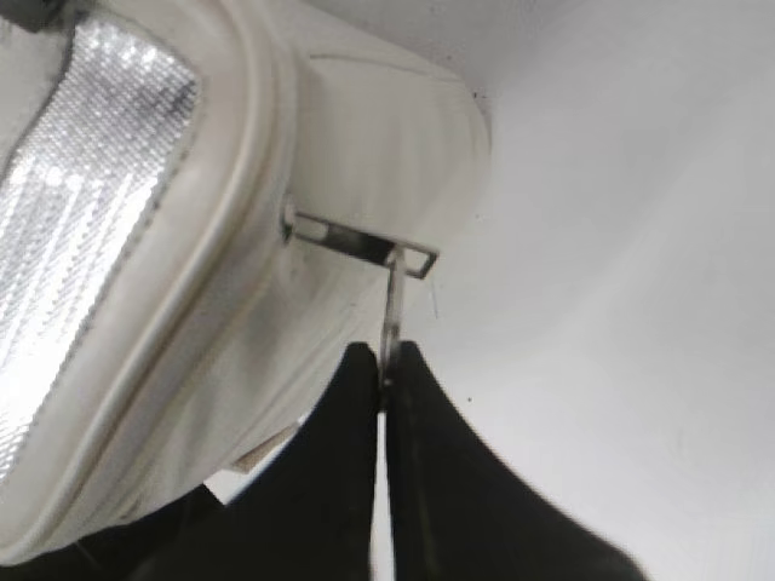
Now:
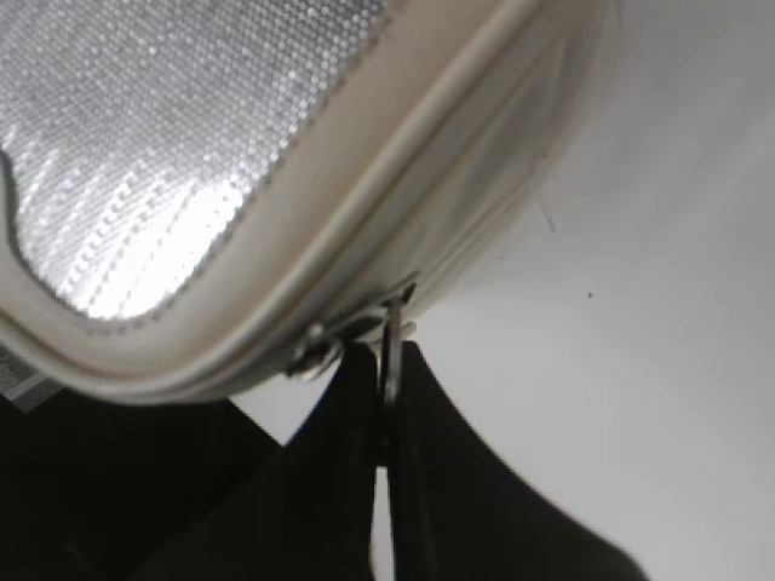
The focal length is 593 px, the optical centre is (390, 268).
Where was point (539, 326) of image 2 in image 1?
hidden
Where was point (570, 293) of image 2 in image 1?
hidden
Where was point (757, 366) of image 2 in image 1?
[579, 495]
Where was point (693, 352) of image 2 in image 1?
[525, 476]
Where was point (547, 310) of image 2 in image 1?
hidden
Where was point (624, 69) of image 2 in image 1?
[463, 217]
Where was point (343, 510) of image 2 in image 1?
on the gripper
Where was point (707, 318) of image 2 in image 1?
[536, 447]
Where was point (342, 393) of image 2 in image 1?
on the gripper
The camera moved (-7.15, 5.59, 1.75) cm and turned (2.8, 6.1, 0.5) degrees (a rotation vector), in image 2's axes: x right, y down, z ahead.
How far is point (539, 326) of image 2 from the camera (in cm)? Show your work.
Match in image 1: hidden, so can't triangulate
Estimated depth ≈ 20.7 cm
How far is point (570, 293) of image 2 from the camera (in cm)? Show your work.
Match in image 1: hidden, so can't triangulate
Estimated depth ≈ 20.3 cm
